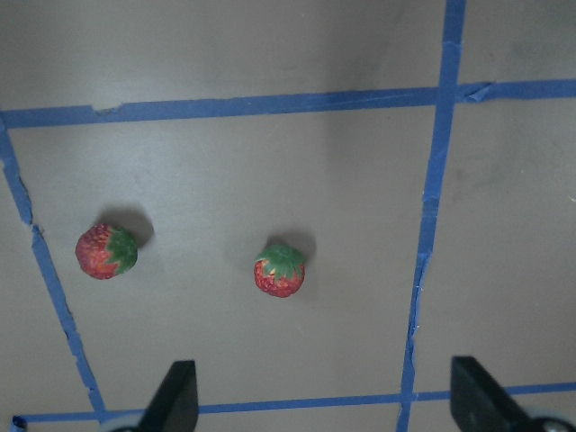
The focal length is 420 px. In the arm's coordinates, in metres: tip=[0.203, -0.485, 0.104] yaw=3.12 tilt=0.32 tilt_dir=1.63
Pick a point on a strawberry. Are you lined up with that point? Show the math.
Strawberry: pixel (106, 252)
Where the gripper would land: (304, 238)
Offset right in the image ≈ -0.111 m
Offset up in the image ≈ 0.010 m, after correcting for the viewing angle (in raw pixels, the point is below the landing spot)
Image right, in the arm's axes = (cos(yaw), sin(yaw)) = (cos(3.12), sin(3.12)) = (-1.000, 0.022)
Image up, in the arm's axes = (-sin(yaw), cos(yaw)) = (-0.022, -1.000)
Move = offset right * image right + offset up * image up = -0.111 * (-1.000, 0.022) + 0.010 * (-0.022, -1.000) = (0.111, -0.012) m
Target = tip + move = (0.203, -0.485) + (0.111, -0.012) = (0.314, -0.497) m
Distance to move = sqrt(0.111^2 + (-0.012)^2) = 0.112 m
Lined up (within 0.02 m)? 0.112 >= 0.02, so no
